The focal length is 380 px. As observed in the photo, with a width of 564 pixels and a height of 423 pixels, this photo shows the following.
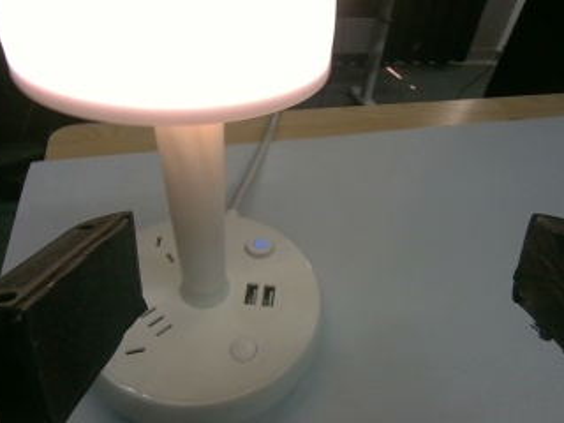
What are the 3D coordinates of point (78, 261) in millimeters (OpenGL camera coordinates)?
(-36, -9, -69)

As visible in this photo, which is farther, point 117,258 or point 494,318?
point 494,318

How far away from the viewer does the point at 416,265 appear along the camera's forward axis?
25.3 cm

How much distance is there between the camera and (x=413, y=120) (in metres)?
0.44

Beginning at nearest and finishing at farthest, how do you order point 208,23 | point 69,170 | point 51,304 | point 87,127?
point 51,304 < point 208,23 < point 69,170 < point 87,127

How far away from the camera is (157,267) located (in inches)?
7.76

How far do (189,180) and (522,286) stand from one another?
0.10m

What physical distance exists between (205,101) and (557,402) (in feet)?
0.73

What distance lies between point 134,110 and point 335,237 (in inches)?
7.46

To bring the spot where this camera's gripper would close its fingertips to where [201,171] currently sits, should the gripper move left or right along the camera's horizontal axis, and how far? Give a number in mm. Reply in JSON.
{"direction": "left", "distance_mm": 41}

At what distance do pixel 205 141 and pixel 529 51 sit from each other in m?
1.34

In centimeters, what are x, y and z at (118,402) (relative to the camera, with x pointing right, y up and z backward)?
(-6.6, -7.7, -15.4)

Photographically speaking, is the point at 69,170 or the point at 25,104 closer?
the point at 69,170

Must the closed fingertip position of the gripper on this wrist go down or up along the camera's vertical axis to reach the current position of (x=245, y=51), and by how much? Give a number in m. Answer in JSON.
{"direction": "up", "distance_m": 0.047}

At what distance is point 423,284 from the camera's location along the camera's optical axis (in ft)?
0.79

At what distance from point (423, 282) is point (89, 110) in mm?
213

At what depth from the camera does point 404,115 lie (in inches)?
17.53

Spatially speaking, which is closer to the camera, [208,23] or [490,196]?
[208,23]

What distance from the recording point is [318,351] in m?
0.20

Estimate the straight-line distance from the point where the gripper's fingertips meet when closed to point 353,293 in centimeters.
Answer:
13.0

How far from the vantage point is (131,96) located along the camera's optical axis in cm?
9.6

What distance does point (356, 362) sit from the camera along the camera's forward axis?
19.7cm

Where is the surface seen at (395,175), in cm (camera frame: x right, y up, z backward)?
(9.9, 3.2, -33.1)

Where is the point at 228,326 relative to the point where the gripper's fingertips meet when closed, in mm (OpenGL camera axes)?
(-37, -46, -61)

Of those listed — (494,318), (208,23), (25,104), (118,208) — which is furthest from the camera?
(25,104)

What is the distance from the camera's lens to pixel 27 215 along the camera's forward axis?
25.8cm

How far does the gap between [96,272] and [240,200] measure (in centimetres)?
21.4
